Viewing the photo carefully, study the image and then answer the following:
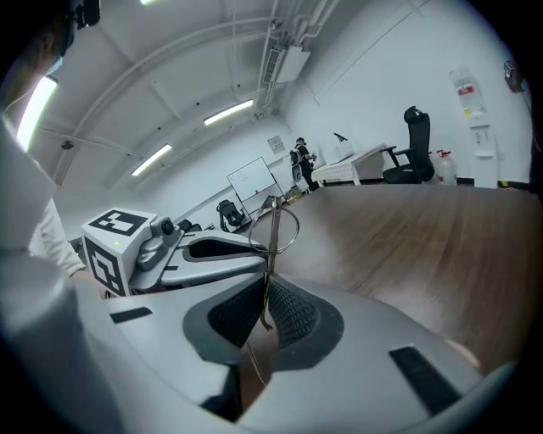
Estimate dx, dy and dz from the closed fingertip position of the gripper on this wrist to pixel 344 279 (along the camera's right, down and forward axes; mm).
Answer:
(177, 96, 134)

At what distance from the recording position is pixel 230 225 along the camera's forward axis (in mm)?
3798

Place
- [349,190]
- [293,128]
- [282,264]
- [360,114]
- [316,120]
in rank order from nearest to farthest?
1. [282,264]
2. [349,190]
3. [360,114]
4. [316,120]
5. [293,128]

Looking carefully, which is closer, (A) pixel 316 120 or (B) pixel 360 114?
(B) pixel 360 114

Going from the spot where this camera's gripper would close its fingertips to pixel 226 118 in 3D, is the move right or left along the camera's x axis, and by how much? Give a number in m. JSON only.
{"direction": "left", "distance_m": 1.192}

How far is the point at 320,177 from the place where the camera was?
2.272 metres

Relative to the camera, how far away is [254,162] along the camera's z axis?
11.895 feet

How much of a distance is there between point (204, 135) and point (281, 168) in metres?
2.648

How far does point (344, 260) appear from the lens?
0.288m

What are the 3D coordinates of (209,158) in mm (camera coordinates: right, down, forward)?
(-1913, -1773, 3810)

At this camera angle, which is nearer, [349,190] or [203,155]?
[349,190]

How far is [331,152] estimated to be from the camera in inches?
71.53

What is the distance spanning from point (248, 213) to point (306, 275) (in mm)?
3799

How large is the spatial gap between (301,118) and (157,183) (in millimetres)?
5103

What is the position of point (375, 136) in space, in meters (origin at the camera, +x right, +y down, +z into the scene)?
(1.833, -1.287, 1.619)

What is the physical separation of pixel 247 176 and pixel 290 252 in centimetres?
350.7

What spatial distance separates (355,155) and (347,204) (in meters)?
1.791

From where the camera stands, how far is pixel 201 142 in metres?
3.455

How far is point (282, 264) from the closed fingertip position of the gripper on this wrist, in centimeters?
33.8

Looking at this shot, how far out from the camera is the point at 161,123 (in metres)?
2.087

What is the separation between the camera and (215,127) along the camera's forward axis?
129.83 inches

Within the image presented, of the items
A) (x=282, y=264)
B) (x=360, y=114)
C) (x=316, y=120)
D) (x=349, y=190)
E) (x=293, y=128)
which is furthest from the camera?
(x=293, y=128)

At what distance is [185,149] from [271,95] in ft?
9.605

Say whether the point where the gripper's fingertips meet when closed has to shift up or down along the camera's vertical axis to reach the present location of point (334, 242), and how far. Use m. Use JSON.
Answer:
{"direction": "down", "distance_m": 0.040}

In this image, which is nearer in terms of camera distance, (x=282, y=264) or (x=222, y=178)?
(x=282, y=264)

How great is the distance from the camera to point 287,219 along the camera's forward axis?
78.2 centimetres

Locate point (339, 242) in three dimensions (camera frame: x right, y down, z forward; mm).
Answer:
(220, 91, 357)
